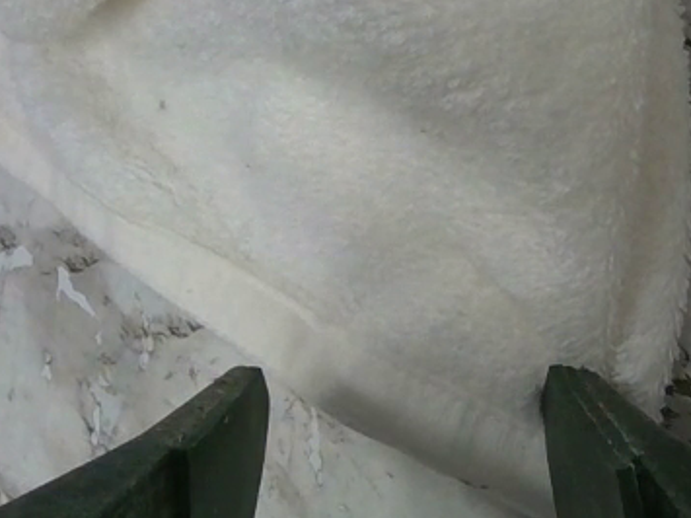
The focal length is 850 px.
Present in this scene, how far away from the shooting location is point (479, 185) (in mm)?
146

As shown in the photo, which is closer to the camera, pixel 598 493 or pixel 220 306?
pixel 598 493

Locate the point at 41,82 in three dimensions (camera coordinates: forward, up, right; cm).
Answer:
(20.9, 4.1, -7.1)

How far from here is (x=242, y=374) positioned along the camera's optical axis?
0.139 meters

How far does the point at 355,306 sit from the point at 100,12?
8.5 cm

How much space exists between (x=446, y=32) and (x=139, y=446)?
0.077 meters

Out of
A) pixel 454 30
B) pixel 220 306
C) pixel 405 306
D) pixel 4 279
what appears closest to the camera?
pixel 454 30

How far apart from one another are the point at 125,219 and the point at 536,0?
12.0 centimetres

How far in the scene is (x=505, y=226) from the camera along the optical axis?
0.473 feet

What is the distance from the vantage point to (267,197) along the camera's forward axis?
0.177m

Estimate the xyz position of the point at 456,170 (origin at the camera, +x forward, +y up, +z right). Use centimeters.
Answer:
(14.8, 1.6, 2.0)

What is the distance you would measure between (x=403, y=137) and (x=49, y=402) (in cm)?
14.7

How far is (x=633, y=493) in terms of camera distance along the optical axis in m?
0.088

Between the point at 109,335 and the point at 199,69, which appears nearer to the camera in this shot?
the point at 199,69

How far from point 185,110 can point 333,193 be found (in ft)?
0.139

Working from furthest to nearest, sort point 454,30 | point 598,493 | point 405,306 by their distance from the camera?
point 405,306 → point 454,30 → point 598,493

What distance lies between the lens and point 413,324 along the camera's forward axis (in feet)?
0.519

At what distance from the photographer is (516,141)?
0.453ft

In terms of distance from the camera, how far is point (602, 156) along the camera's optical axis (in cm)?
13.1

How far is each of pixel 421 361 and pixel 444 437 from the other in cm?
1.5

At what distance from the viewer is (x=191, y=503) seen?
0.104 m

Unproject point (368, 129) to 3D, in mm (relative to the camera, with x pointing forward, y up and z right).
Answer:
(156, 24, 5)

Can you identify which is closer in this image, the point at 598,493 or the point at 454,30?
the point at 598,493
